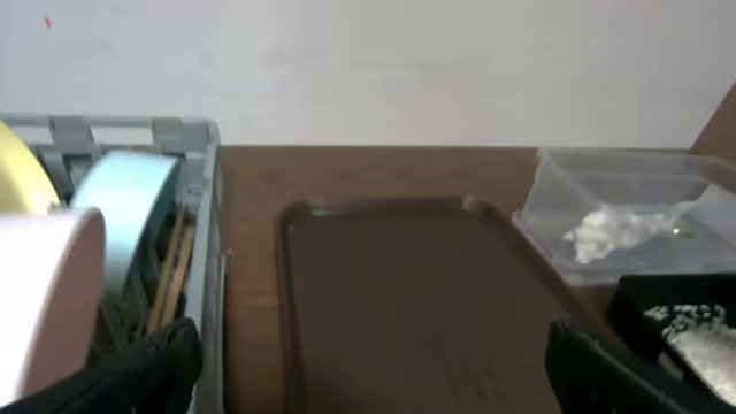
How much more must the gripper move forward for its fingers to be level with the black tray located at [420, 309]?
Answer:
21.0 centimeters
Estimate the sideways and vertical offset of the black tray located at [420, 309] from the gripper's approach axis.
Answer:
right: 4.9 centimeters, down: 17.6 centimeters
